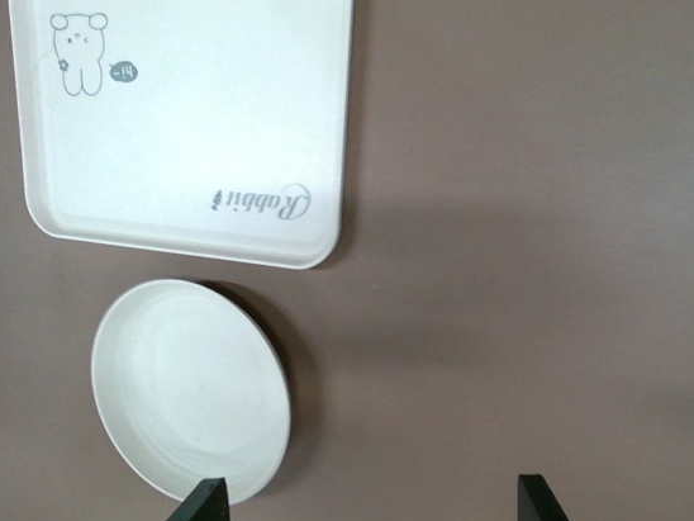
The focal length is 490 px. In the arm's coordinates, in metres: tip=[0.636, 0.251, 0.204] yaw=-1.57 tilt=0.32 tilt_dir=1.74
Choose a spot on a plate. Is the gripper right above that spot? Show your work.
Plate: at (190, 385)
Going straight down, the gripper lands at: (475, 343)
Gap right in the picture ≈ -0.255 m
Gap up in the picture ≈ -0.056 m
Picture right, in the arm's axes = (cos(yaw), sin(yaw)) = (cos(-1.57), sin(-1.57)) = (0.001, -1.000)
Picture up, in the arm's axes = (-sin(yaw), cos(yaw)) = (1.000, 0.001)
Move = gap right × picture right + gap up × picture up = -0.255 × (0.001, -1.000) + (-0.056) × (1.000, 0.001) = (-0.056, 0.255) m
Goal = tip + move = (0.636, 0.251) + (-0.056, 0.255) = (0.580, 0.506) m
Distance to move = √((-0.056)² + 0.255²) = 0.261 m
Lined up (within 0.02 m)? 0.261 ≥ 0.02, so no
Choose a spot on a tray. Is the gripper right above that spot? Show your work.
Tray: at (184, 121)
Going straight down, the gripper lands at: (475, 343)
Gap right in the picture ≈ -0.234 m
Gap up in the picture ≈ 0.168 m
Picture right, in the arm's axes = (cos(yaw), sin(yaw)) = (cos(-1.57), sin(-1.57)) = (0.001, -1.000)
Picture up, in the arm's axes = (-sin(yaw), cos(yaw)) = (1.000, 0.001)
Move = gap right × picture right + gap up × picture up = -0.234 × (0.001, -1.000) + 0.168 × (1.000, 0.001) = (0.168, 0.234) m
Goal = tip + move = (0.636, 0.251) + (0.168, 0.234) = (0.804, 0.485) m
Distance to move = √(0.168² + 0.234²) = 0.288 m
Lined up (within 0.02 m)? 0.288 ≥ 0.02, so no
